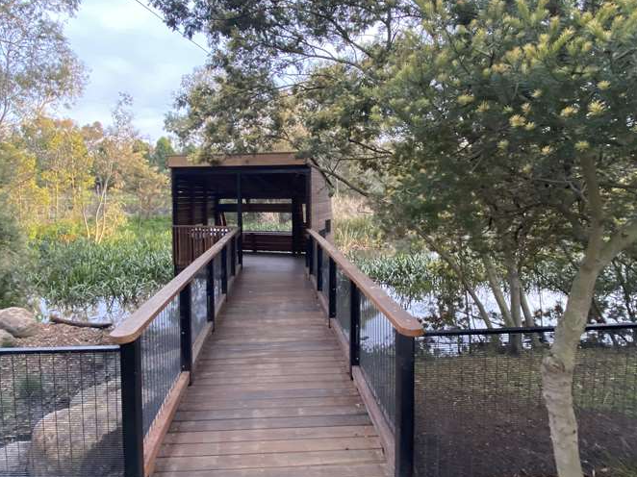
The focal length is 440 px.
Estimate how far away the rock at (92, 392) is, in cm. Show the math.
Edges: (69, 402), (120, 394)
True span ≈ 30.2 cm
Span in the image = √((120 - 69)² + (402 - 394)²) = 52 px
Depth = focal length · true span / span in the image = 440 · 30.2 / 52 = 255.5 cm
